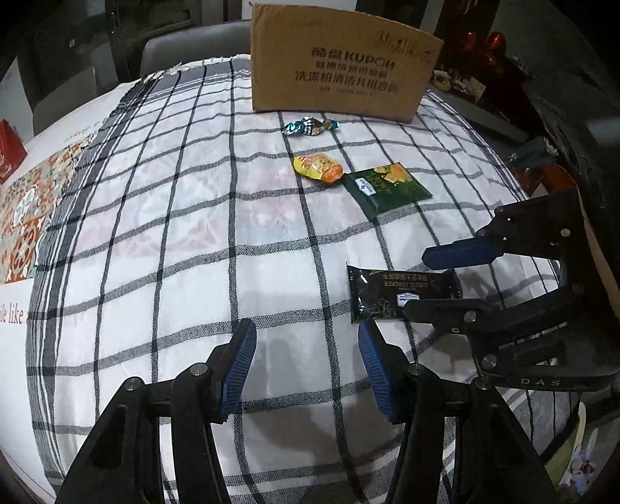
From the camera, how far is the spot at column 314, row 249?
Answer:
Its depth is about 174 mm.
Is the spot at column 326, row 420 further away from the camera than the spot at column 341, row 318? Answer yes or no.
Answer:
no
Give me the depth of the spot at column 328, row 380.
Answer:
Its depth is about 134 mm.
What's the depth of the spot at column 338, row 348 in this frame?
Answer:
Close to 144 mm.
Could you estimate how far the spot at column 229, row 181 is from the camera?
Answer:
Close to 198 mm.
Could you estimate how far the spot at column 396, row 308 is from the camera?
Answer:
It's 152 mm away.
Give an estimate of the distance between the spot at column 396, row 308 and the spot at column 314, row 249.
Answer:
The distance is about 72 mm.
